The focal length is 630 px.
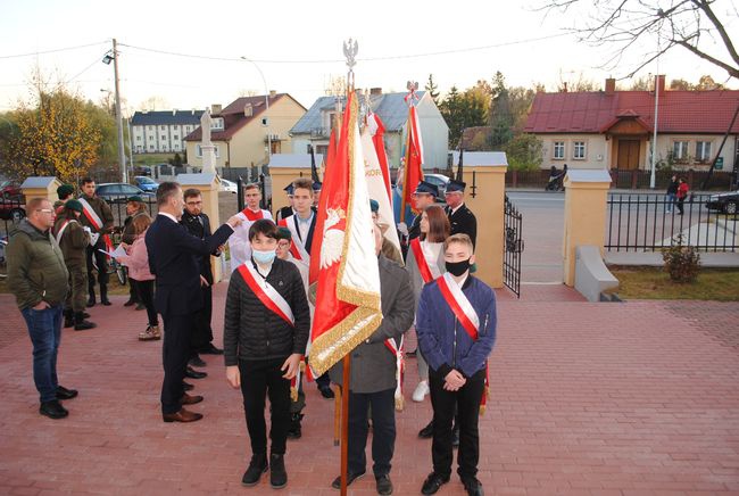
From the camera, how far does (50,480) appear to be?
4707 mm

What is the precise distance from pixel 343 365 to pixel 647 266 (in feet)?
32.1

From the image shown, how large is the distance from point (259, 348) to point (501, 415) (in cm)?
257

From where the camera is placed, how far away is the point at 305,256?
20.9ft

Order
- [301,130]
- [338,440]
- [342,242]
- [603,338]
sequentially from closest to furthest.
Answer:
[342,242], [338,440], [603,338], [301,130]

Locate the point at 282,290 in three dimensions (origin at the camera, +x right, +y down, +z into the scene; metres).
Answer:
(-0.62, 0.30, 4.47)

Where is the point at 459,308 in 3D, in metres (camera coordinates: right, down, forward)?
(0.62, 0.42, 4.31)

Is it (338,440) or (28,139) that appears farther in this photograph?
(28,139)

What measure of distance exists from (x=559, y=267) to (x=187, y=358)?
9.85m

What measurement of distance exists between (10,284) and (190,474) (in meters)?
2.43

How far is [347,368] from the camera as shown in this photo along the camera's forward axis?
427 cm

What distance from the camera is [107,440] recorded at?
17.5ft

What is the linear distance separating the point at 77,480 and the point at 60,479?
139 millimetres

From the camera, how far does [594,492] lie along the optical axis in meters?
4.48

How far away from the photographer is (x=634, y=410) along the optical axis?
19.4 feet

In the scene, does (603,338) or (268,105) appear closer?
(603,338)

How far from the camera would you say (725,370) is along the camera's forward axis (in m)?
7.00

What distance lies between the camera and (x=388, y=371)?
14.5ft

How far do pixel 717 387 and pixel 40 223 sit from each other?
22.5 feet

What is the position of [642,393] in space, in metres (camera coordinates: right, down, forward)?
(2.75, 1.46, 6.32)

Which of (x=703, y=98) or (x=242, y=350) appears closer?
(x=242, y=350)

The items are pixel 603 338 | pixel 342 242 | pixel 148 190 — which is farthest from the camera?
pixel 148 190

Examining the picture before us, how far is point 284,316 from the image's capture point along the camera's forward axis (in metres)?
4.49
